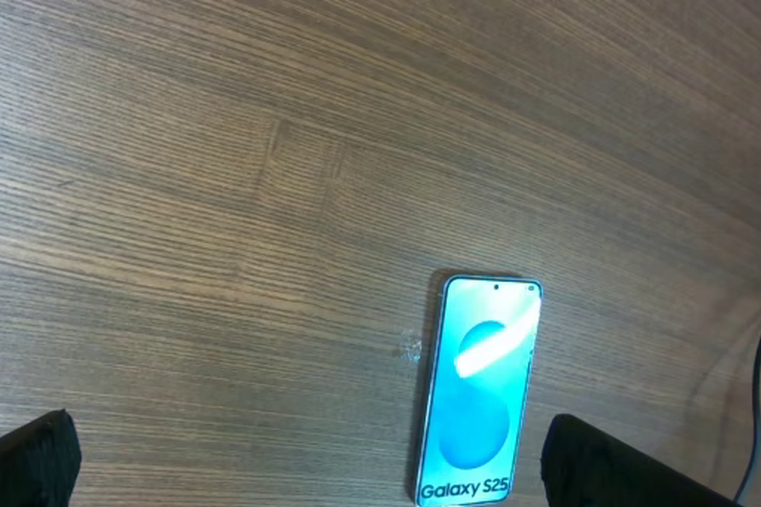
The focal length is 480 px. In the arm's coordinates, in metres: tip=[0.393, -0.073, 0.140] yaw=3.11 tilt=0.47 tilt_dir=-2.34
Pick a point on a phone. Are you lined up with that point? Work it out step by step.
Phone: pixel (490, 306)
Where the gripper would land: (215, 301)
Error right in the image ~ 0.158 m
Error up in the image ~ -0.010 m
Image right, in the arm's axes = (cos(yaw), sin(yaw)) = (cos(3.11), sin(3.11)) = (-1.000, 0.032)
Image up, in the arm's axes = (-sin(yaw), cos(yaw)) = (-0.032, -1.000)
Move = error right * image right + error up * image up = 0.158 * (-1.000, 0.032) + (-0.010) * (-0.032, -1.000) = (-0.158, 0.015) m
Goal = tip + move = (0.393, -0.073) + (-0.158, 0.015) = (0.235, -0.058) m
Distance to move = sqrt((-0.158)**2 + 0.015**2) = 0.159 m
Lined up (within 0.02 m)? 0.159 >= 0.02, so no
